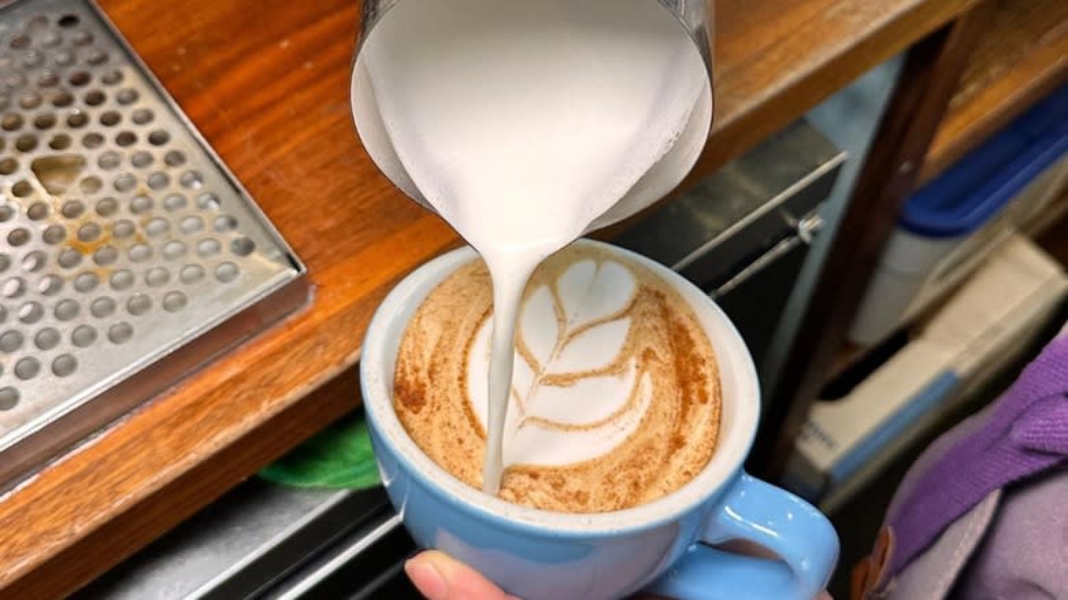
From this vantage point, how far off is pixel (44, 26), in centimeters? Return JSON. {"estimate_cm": 49.2}
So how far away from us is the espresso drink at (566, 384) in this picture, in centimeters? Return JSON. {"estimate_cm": 44.7}
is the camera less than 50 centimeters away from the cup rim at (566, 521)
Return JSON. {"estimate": true}
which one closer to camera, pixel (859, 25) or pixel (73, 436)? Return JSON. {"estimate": "pixel (73, 436)"}
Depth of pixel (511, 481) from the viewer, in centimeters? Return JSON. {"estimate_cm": 42.3}
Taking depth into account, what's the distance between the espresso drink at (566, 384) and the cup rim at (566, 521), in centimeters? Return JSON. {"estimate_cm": 6.1}
